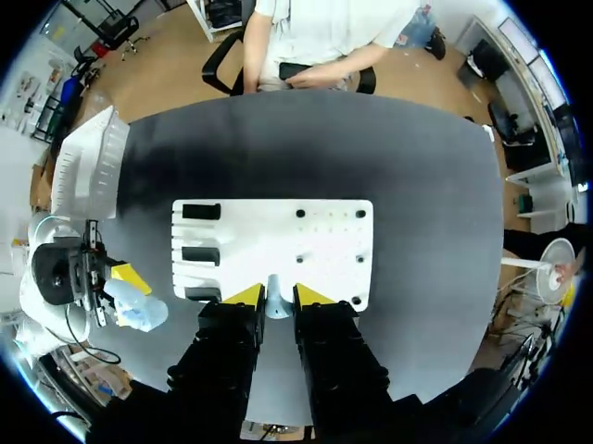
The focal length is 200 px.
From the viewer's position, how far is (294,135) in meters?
0.272

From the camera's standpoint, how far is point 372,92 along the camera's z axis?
481mm

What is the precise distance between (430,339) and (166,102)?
188.3cm

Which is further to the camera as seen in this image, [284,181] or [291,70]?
[291,70]

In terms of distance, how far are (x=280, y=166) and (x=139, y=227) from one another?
0.277 m

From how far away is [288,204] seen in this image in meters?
0.259

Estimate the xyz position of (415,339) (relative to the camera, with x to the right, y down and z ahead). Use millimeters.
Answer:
(227, 218, 235)

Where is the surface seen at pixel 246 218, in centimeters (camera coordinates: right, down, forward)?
(-5.3, 0.4, 26.3)

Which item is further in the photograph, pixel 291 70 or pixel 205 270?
pixel 291 70

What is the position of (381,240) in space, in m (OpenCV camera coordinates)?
(0.134, 0.035, 0.253)

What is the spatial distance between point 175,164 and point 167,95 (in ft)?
4.758

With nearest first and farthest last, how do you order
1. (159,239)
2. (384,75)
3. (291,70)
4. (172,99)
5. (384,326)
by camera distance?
(384,326)
(159,239)
(291,70)
(384,75)
(172,99)

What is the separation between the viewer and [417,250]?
247 mm

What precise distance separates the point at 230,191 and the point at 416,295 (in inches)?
13.08

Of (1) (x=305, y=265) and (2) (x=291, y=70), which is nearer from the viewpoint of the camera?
(1) (x=305, y=265)

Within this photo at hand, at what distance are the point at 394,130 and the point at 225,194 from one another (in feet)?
0.927

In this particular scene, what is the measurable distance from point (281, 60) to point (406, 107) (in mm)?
444

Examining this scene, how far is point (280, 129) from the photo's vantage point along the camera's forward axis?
275mm

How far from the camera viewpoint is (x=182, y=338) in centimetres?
26.8

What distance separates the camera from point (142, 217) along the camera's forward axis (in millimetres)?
287

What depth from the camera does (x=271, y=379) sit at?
0.252 metres

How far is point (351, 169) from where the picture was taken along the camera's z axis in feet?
0.861

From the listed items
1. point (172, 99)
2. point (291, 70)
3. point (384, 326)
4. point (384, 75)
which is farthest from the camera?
point (172, 99)
